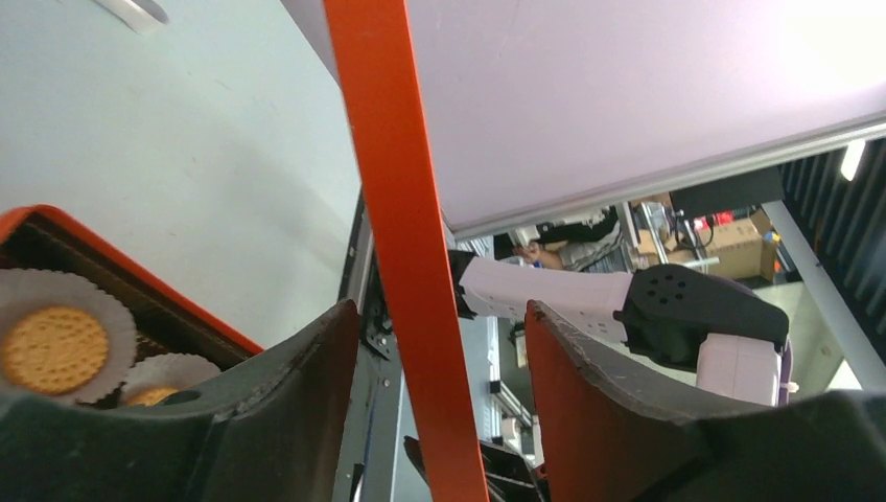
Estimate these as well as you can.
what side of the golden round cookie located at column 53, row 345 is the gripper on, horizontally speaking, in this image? right
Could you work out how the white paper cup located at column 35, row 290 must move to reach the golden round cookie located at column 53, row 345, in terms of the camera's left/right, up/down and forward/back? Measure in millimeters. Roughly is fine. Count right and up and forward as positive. 7, -31, 3
